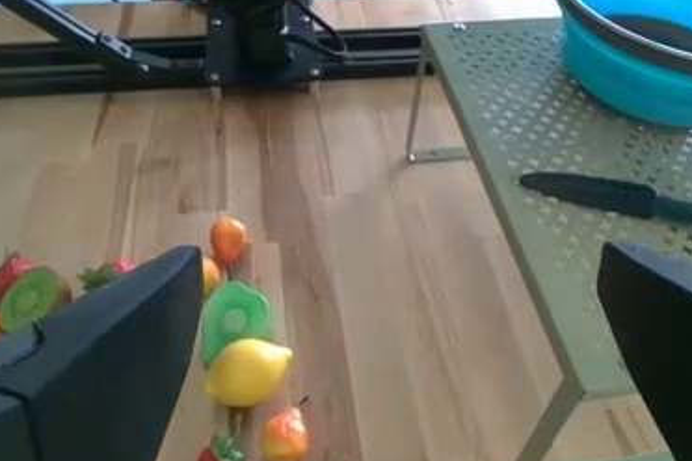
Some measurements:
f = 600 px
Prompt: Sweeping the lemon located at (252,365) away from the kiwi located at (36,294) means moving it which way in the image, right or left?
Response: right

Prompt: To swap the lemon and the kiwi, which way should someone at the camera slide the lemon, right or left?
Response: left

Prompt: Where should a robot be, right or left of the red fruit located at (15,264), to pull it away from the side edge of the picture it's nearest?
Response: right

